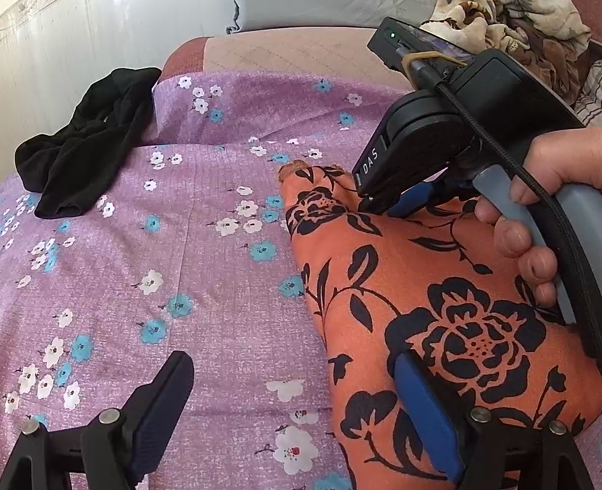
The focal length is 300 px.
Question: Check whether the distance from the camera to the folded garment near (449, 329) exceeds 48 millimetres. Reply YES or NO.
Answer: YES

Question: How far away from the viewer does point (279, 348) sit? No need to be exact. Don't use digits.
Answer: one hundred seventy-nine millimetres

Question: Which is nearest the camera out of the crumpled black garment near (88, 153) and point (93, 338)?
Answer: point (93, 338)

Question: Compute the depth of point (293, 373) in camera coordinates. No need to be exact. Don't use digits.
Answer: one hundred sixty-five millimetres

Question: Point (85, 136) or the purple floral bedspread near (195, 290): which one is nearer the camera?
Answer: the purple floral bedspread near (195, 290)

